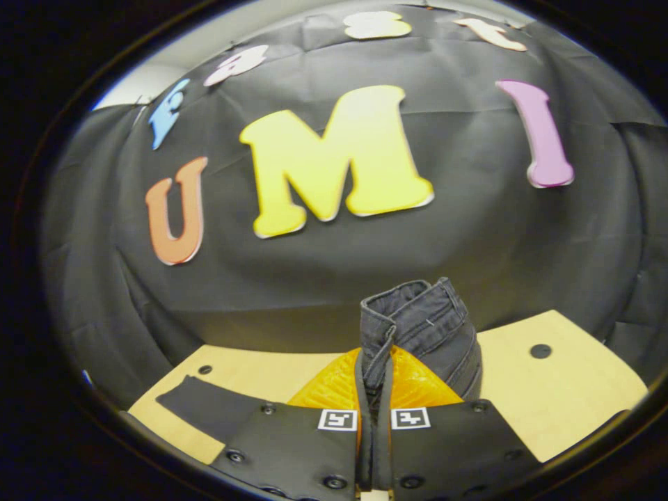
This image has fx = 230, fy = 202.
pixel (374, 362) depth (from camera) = 11 centimeters
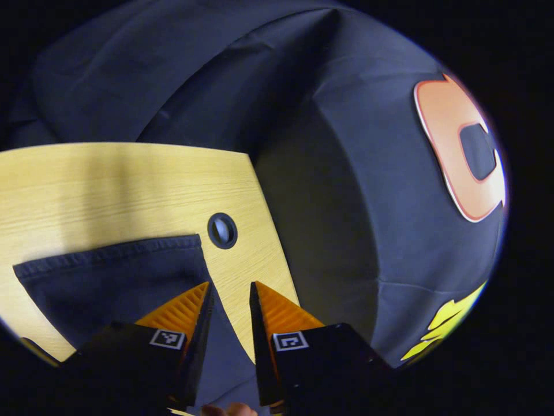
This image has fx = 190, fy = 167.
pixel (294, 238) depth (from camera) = 32 centimeters
